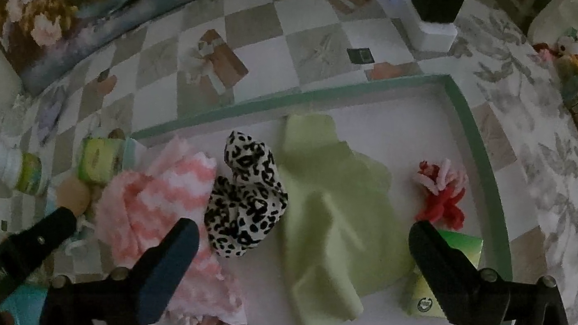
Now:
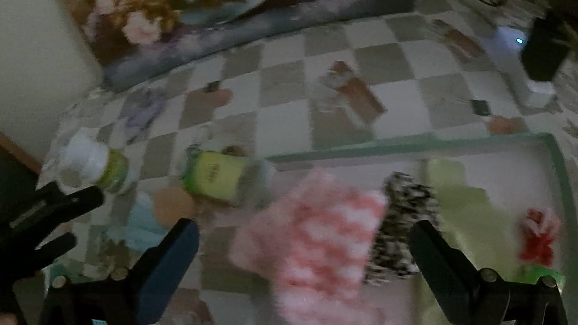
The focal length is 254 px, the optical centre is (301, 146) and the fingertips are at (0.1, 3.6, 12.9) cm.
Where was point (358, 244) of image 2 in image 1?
[188, 211]
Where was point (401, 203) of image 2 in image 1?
[233, 164]
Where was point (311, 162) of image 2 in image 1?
[171, 134]
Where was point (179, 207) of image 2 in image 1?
[76, 197]
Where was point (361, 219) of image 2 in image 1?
[185, 184]
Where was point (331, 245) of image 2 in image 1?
[162, 213]
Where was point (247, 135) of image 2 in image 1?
[126, 117]
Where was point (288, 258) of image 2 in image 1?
[126, 230]
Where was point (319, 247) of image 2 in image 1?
[156, 216]
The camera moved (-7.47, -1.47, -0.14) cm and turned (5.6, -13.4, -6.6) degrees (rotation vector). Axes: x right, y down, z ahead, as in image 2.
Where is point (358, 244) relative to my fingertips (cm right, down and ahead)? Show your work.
In image 1: (188, 211)
Lens distortion: too large to triangulate
Depth by eye ≈ 14.6 cm
Right of the camera ≈ 3.5 cm
Down from the camera ≈ 6.1 cm
Offset = (right, down, depth) - fingertips = (3.5, 6.1, 14.6) - (0.1, 3.6, 12.9) = (3.4, 2.5, 1.7) cm
Would the fingertips close on that exact spot? no
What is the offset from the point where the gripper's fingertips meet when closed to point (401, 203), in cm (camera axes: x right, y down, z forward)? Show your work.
In image 1: (233, 164)
Lens distortion: too large to triangulate
Depth by eye ≈ 15.8 cm
Right of the camera ≈ 6.7 cm
Down from the camera ≈ 3.8 cm
Offset = (right, down, depth) - fingertips = (6.7, 3.8, 15.8) - (0.1, 3.6, 12.9) = (6.6, 0.2, 2.9) cm
Would the fingertips close on that exact spot? no
